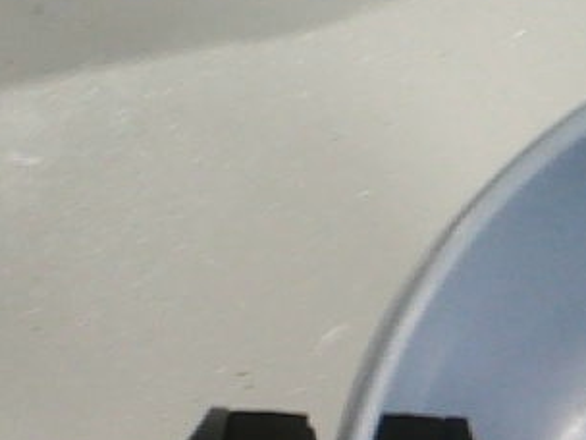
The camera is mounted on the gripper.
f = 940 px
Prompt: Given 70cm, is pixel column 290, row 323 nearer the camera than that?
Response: yes

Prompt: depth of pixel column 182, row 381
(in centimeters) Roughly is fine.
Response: 28cm

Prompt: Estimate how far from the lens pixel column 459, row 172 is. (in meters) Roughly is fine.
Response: 0.29m

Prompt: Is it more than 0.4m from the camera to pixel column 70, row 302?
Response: no

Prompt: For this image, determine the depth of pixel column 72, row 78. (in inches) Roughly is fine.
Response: 11in

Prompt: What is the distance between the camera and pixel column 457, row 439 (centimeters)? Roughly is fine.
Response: 11cm

